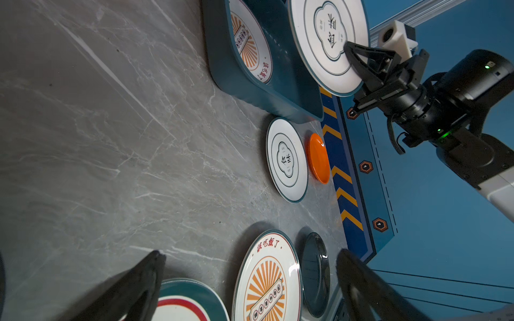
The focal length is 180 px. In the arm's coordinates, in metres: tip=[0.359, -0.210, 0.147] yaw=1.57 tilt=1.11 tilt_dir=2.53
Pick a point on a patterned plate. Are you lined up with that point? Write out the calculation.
Patterned plate: pixel (268, 285)
Spot straight below the gripper: (144, 247)
Gap right in the picture ≈ 0.196 m
Gap up in the picture ≈ -0.064 m
Picture right, in the arm's axes = (cos(yaw), sin(yaw)) = (cos(1.57), sin(1.57)) = (0.001, 1.000)
Picture up, in the arm's axes = (-sin(yaw), cos(yaw)) = (-1.000, 0.001)
Move = gap right * picture right + gap up * picture up = 0.196 * (0.001, 1.000) + (-0.064) * (-1.000, 0.001) = (0.064, 0.196) m
Goal = tip + move = (0.359, -0.210) + (0.064, 0.196) = (0.423, -0.014) m
Length of the move = sqrt(0.064^2 + 0.196^2) = 0.206 m
Lined up (within 0.02 m)? 0.206 >= 0.02, so no
